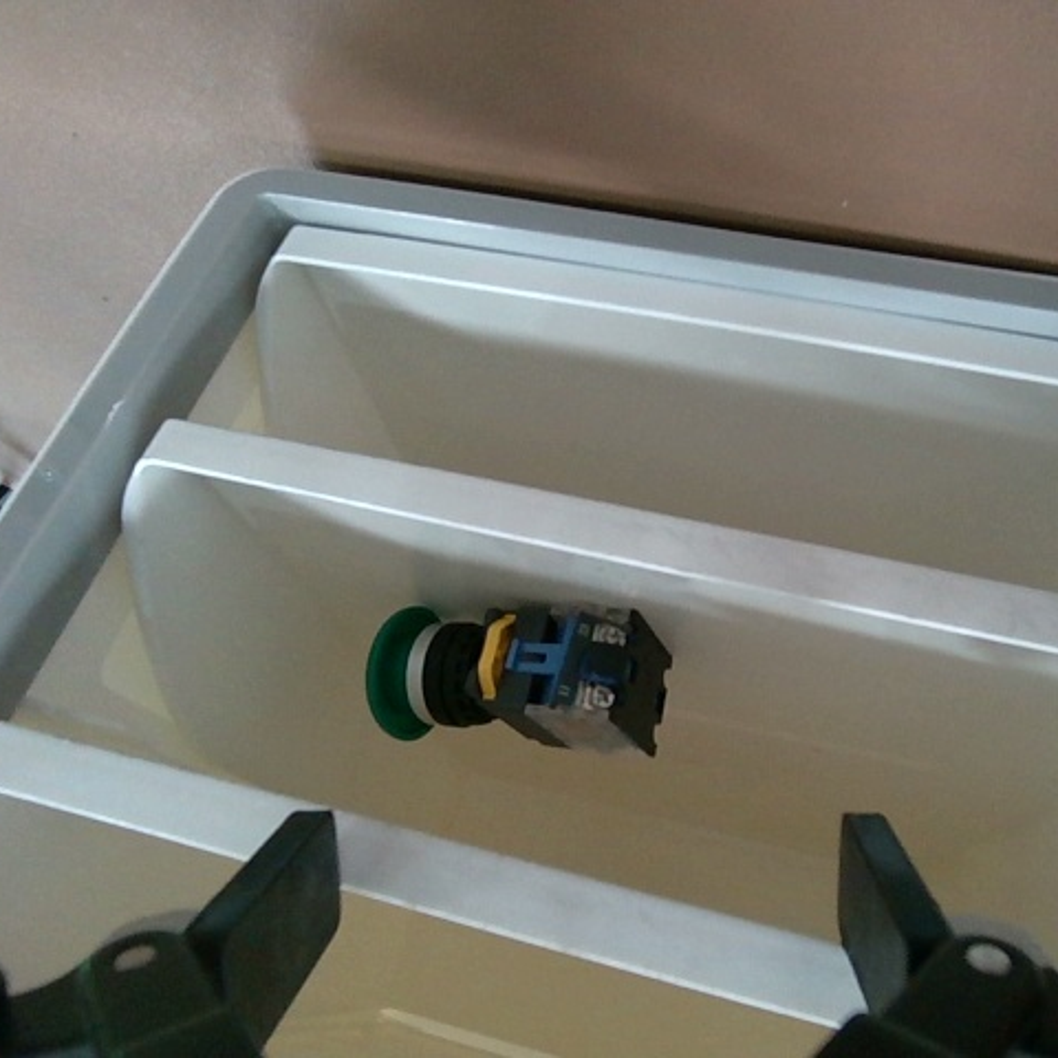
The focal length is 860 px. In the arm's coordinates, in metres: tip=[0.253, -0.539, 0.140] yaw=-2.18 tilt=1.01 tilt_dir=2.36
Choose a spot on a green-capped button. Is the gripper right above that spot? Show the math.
Green-capped button: at (523, 673)
Going straight down, the gripper lands at: (663, 594)
Gap right in the picture ~ -0.032 m
Gap up in the picture ~ -0.032 m
Picture right, in the arm's axes = (cos(yaw), sin(yaw)) = (cos(-2.18), sin(-2.18)) = (-0.572, -0.820)
Picture up, in the arm's axes = (-sin(yaw), cos(yaw)) = (0.820, -0.572)
Move = gap right * picture right + gap up * picture up = -0.032 * (-0.572, -0.820) + (-0.032) * (0.820, -0.572) = (-0.008, 0.045) m
New position = tip + move = (0.253, -0.539) + (-0.008, 0.045) = (0.245, -0.494) m
Length of the move = sqrt((-0.008)**2 + 0.045**2) = 0.046 m
Lined up (within 0.02 m)? 0.046 >= 0.02, so no
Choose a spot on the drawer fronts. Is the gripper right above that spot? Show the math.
Drawer fronts: at (814, 640)
Going straight down, the gripper lands at: (663, 594)
Gap right in the picture ~ 0.034 m
Gap up in the picture ~ 0.000 m
Picture right, in the arm's axes = (cos(yaw), sin(yaw)) = (cos(-2.18), sin(-2.18)) = (-0.572, -0.820)
Picture up, in the arm's axes = (-sin(yaw), cos(yaw)) = (0.820, -0.572)
Move = gap right * picture right + gap up * picture up = 0.034 * (-0.572, -0.820) + 0.000 * (0.820, -0.572) = (-0.019, -0.028) m
New position = tip + move = (0.253, -0.539) + (-0.019, -0.028) = (0.234, -0.567) m
Length of the move = sqrt((-0.019)**2 + (-0.028)**2) = 0.034 m
Lined up (within 0.02 m)? 0.034 >= 0.02, so no
